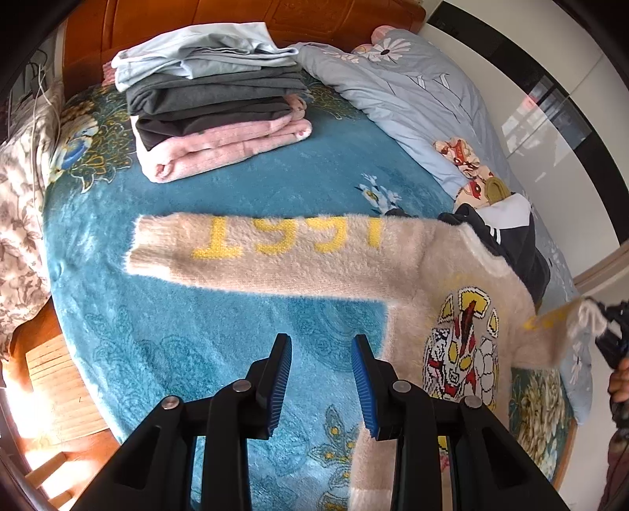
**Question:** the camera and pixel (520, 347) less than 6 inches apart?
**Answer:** No.

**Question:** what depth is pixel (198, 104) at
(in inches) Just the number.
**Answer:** 8.5

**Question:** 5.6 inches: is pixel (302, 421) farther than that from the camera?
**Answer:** Yes.

